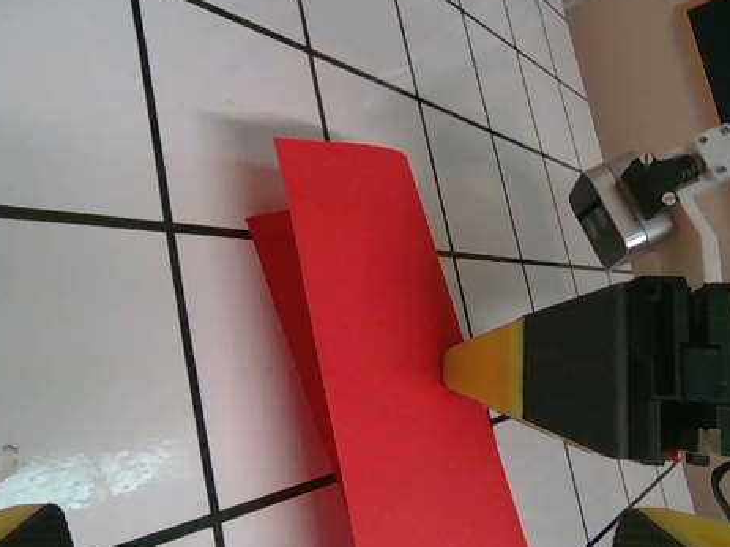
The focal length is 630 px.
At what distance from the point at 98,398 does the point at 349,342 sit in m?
0.089

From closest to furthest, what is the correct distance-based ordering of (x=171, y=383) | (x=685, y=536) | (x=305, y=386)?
(x=685, y=536)
(x=171, y=383)
(x=305, y=386)

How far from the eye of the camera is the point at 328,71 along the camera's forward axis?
1.055 feet

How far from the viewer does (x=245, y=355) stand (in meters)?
0.228

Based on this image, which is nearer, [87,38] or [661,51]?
[87,38]

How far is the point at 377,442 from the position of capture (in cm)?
22.2

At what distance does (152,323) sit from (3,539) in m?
0.130

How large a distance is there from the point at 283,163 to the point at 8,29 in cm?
9.7

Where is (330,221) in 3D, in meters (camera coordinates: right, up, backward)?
(-0.014, 0.020, -0.241)

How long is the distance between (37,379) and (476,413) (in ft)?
0.564

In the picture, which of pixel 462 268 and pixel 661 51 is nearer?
pixel 462 268

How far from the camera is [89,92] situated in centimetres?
20.5

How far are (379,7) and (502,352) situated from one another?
25.0cm

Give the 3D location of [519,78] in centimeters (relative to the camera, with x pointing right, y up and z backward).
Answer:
(13.3, 16.9, -55.7)

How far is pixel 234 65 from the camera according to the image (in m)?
0.266

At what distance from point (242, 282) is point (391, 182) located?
83 mm

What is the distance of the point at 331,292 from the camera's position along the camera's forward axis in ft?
0.754

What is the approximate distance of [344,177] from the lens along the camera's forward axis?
255 mm

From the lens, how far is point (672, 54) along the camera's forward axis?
2.478 feet

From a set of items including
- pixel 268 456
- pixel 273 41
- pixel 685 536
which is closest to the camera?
pixel 685 536

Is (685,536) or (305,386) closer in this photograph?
(685,536)

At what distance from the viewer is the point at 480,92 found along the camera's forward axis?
475 mm

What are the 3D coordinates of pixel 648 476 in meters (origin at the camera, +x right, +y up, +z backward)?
(0.251, -0.180, -0.553)
